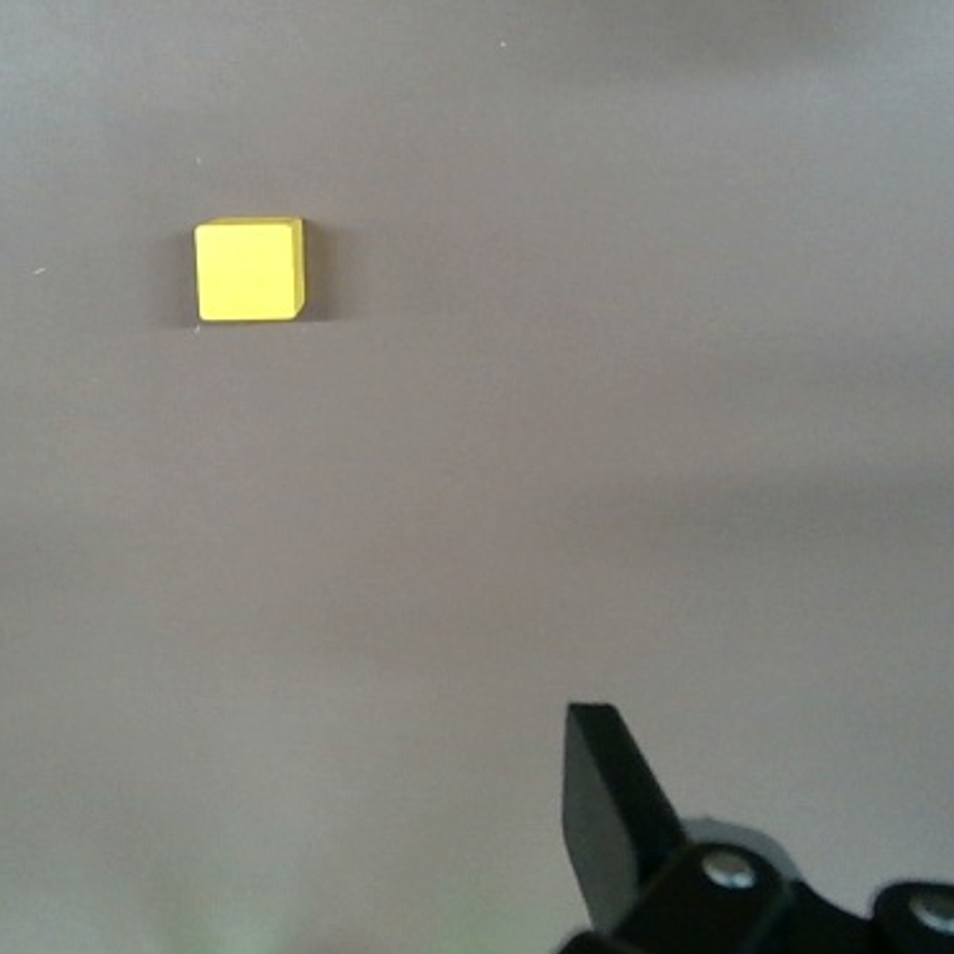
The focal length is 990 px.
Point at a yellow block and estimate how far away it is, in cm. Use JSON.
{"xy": [249, 259], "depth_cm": 50.3}
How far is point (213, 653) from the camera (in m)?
0.609
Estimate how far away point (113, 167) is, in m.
0.545
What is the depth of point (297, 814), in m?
0.631
